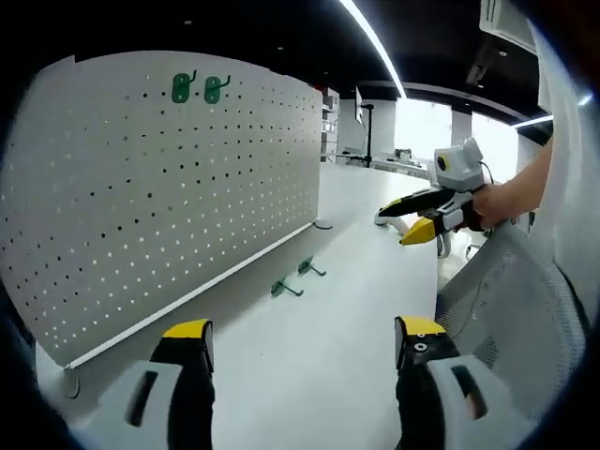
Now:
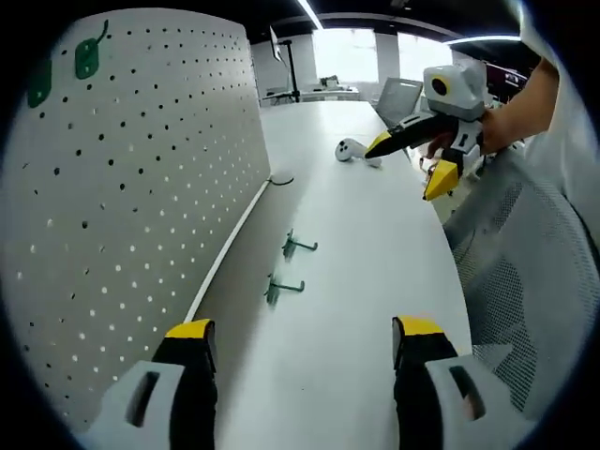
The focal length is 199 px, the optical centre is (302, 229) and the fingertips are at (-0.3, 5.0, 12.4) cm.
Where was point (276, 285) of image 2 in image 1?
[283, 285]
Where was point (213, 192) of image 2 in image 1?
[258, 214]
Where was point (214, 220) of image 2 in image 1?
[251, 234]
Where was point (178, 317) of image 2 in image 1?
[197, 281]
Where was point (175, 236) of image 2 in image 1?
[219, 229]
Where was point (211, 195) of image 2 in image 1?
[255, 216]
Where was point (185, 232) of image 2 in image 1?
[226, 231]
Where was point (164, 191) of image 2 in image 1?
[222, 199]
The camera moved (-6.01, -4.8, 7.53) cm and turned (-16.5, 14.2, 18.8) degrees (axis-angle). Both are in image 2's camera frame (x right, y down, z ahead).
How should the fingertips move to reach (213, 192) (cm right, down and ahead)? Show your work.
In image 1: (258, 214)
Lens distortion: too large to triangulate
Estimated depth ≈ 25.7 cm
Right of the camera ≈ -12.6 cm
Down from the camera ≈ -5.1 cm
Offset = (right, down, depth) − fingertips = (-12.6, -5.1, 25.7) − (-0.3, 5.0, 12.4) = (-12.3, -10.1, 13.3) cm
Between the fingers? no
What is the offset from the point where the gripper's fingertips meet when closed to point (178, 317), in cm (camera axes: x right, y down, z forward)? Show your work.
In image 1: (197, 281)
Lens distortion: too large to triangulate
Estimated depth ≈ 19.2 cm
Right of the camera ≈ -15.3 cm
Down from the camera ≈ 10.9 cm
Offset = (right, down, depth) − fingertips = (-15.3, 10.9, 19.2) − (-0.3, 5.0, 12.4) = (-15.0, 5.9, 6.8) cm
Between the fingers? no
